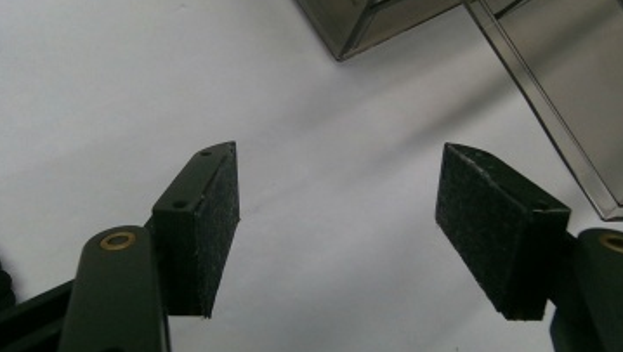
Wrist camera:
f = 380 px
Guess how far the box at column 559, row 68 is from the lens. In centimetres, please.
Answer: 10.1 centimetres.
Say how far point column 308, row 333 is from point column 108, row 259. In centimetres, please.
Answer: 9.5 centimetres.
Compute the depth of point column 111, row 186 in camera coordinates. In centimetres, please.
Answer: 13.7 centimetres.
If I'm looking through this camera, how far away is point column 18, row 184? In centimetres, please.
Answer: 13.0 centimetres.
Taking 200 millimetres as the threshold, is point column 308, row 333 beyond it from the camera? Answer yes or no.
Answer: No.
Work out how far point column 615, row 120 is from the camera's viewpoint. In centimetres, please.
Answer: 9.7 centimetres.
